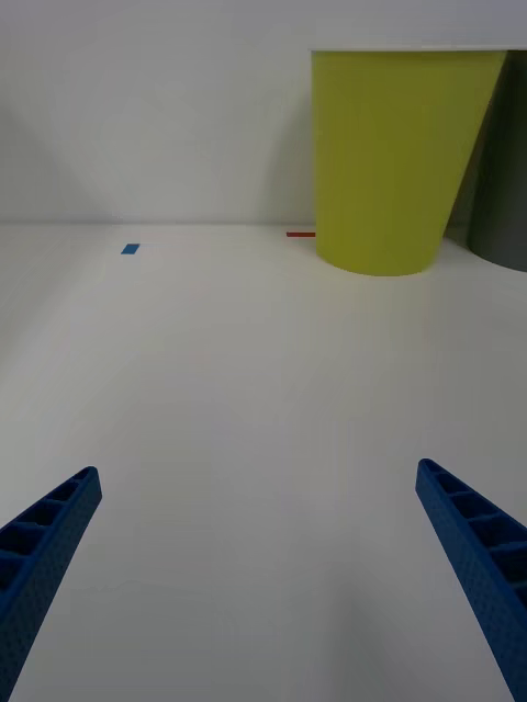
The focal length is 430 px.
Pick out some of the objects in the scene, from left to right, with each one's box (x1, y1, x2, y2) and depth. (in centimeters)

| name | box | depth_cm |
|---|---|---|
| yellow-green cup | [312, 52, 505, 275] | 42.2 |
| dark gray cup | [468, 52, 527, 271] | 53.2 |

